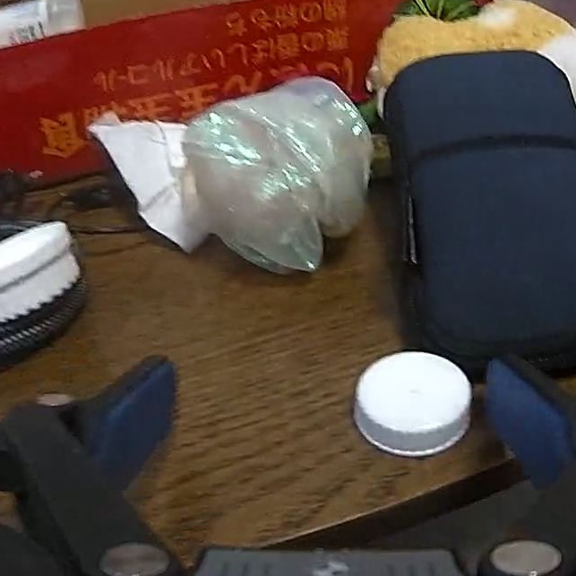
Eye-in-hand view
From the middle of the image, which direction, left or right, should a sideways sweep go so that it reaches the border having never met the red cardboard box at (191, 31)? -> right
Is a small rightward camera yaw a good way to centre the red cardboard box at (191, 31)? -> no
